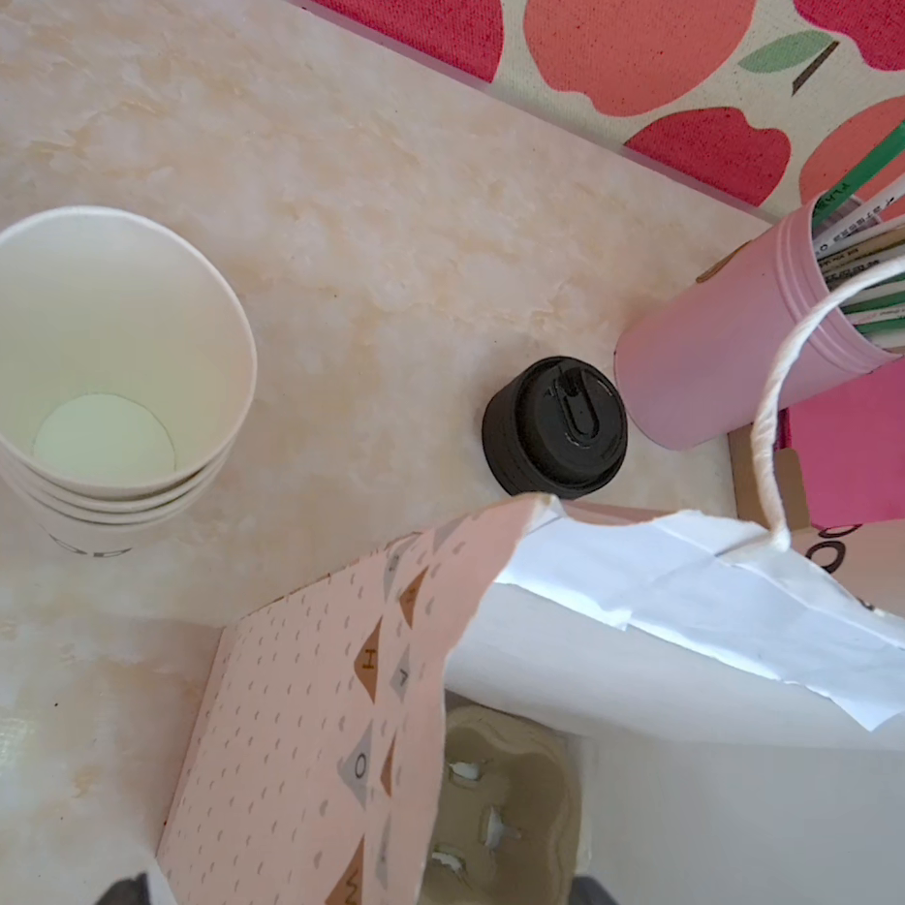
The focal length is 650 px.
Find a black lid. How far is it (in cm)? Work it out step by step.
Location: (554, 433)
Edge pixels: (483, 427), (626, 427)
Apparent size = 626 - 483 = 143 px
Physical size ≈ 9.0 cm
Depth = focal length · physical size / apparent size = 650 · 9.0 / 143 = 40.9 cm
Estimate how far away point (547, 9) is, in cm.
50.1
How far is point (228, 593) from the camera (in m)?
0.36
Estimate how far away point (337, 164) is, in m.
0.45
